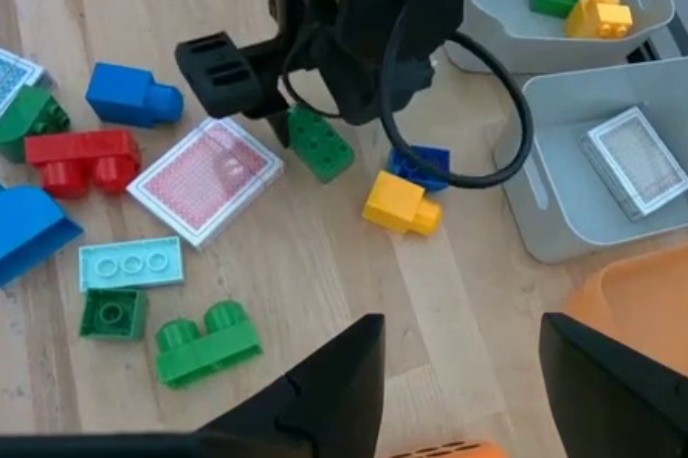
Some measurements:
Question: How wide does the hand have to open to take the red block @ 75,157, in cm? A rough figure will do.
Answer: 4 centimeters

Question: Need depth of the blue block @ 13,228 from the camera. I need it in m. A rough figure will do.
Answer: 0.31 meters

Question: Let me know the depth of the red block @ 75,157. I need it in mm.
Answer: 337 millimeters

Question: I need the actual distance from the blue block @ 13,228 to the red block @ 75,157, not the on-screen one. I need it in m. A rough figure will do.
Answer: 0.06 meters

